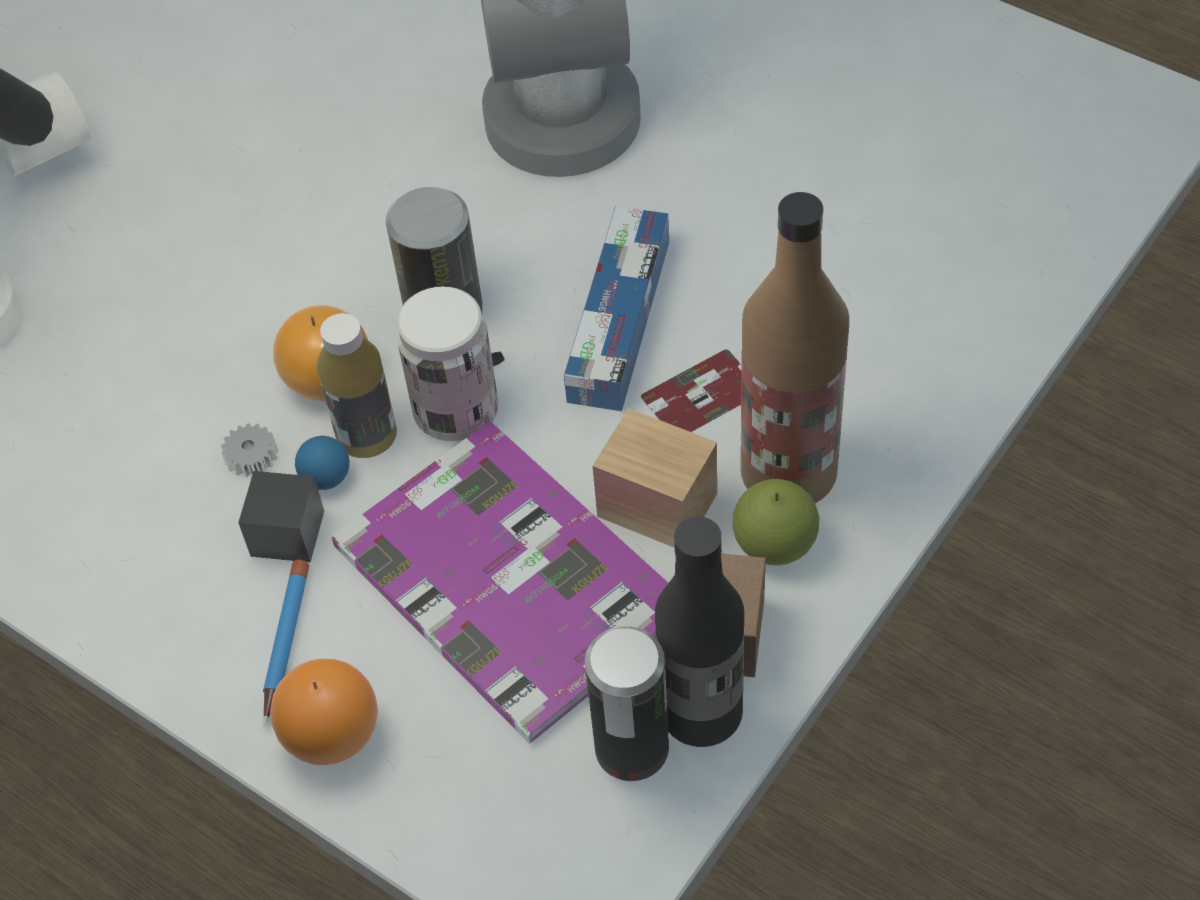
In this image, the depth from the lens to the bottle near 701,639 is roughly 1.30 meters.
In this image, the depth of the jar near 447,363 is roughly 1.50 meters.
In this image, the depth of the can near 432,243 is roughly 1.55 meters.
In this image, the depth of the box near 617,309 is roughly 1.61 meters.
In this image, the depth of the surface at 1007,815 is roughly 2.34 meters.
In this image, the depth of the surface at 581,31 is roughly 1.64 meters.
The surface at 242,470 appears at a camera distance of 1.57 meters.
